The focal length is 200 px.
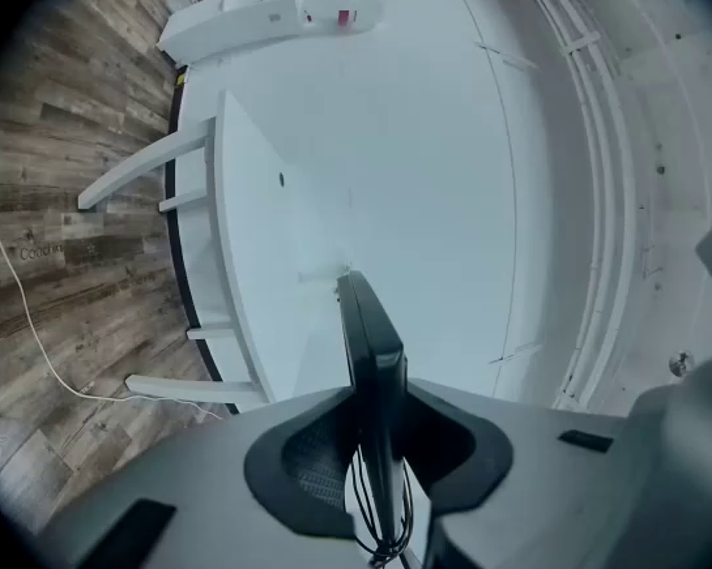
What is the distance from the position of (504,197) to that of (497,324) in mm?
949

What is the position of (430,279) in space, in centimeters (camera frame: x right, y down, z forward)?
(45.6, -2.8, 115.4)

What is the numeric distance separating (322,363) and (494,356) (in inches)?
54.85

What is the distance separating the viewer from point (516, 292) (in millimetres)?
1240

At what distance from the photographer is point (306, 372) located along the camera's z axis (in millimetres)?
1242

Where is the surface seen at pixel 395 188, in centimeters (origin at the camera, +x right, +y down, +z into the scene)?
(20.9, -53.4, 101.0)

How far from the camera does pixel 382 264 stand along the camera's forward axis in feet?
3.637

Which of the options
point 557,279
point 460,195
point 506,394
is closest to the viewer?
point 460,195

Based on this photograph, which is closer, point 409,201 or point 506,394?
point 409,201

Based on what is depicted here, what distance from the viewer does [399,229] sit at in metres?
1.068

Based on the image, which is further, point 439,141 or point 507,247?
point 507,247

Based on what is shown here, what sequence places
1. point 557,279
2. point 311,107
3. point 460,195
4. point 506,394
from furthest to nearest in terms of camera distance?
1. point 506,394
2. point 557,279
3. point 460,195
4. point 311,107

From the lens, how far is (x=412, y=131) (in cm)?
92.9

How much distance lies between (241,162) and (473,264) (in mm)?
1305

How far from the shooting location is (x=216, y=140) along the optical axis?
341 mm

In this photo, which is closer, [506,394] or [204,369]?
[204,369]

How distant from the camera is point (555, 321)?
138.0 centimetres

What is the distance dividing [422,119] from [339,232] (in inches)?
33.29

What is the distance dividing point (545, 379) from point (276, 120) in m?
3.443

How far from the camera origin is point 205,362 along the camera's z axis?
1190 millimetres

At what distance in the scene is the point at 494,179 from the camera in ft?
3.343

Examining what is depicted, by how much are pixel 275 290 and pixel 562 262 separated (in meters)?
2.204

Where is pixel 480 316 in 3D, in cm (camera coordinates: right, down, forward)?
(89.5, 23.7, 125.6)
